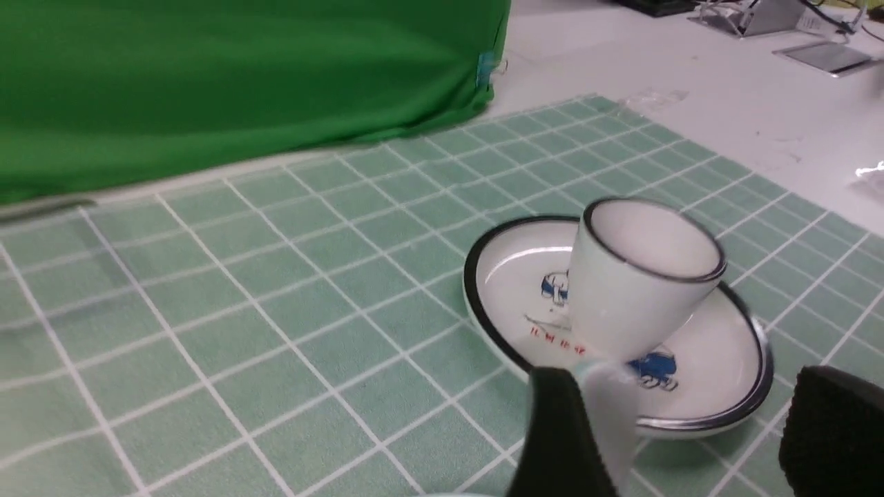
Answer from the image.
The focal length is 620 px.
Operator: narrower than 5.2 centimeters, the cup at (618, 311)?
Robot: Nope
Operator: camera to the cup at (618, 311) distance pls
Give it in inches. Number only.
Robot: 12.9
